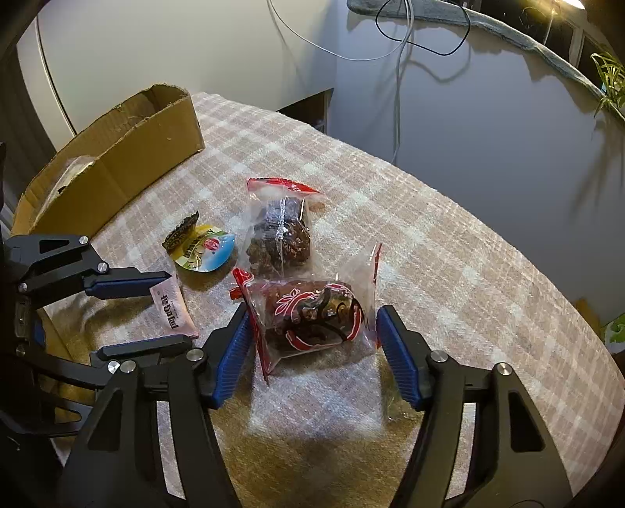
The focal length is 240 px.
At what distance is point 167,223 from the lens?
16.6 centimetres

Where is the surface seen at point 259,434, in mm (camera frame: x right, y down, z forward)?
(-28, 96, 94)

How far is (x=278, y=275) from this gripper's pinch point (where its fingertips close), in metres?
0.03

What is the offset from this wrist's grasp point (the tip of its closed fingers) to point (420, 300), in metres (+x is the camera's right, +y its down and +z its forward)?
(0.062, -0.005, 0.003)

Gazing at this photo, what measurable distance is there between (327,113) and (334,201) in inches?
25.24

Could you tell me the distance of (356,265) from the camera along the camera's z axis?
14.5 centimetres

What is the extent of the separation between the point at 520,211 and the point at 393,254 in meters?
0.53

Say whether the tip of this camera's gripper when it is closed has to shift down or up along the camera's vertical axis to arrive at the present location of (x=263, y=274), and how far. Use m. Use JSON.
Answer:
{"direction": "up", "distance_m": 0.022}

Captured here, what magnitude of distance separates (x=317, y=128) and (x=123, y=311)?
0.73m

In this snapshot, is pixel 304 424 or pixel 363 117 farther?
pixel 363 117

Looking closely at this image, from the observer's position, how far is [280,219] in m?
0.13

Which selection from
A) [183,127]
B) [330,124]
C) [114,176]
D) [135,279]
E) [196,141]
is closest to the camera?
[135,279]

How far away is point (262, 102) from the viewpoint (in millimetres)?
467

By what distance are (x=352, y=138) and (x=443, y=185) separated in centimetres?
31.1

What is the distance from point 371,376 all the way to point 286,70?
1.935 ft

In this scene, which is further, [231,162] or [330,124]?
[330,124]

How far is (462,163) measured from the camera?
1.558ft

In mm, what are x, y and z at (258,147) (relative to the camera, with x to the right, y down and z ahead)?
(-53, -94, 210)

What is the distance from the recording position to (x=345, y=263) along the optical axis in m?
0.15

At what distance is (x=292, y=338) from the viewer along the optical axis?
94mm

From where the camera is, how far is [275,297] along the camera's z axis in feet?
0.32

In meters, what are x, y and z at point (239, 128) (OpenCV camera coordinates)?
(-0.082, -0.131, 0.234)

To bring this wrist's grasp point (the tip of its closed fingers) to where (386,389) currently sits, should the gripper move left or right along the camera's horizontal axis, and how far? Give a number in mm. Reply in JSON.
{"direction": "right", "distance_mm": 37}

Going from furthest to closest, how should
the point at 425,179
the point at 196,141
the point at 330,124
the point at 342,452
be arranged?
1. the point at 330,124
2. the point at 425,179
3. the point at 196,141
4. the point at 342,452

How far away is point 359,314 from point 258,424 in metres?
0.08

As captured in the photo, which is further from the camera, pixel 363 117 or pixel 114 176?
pixel 363 117

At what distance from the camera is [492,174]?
16.89 inches
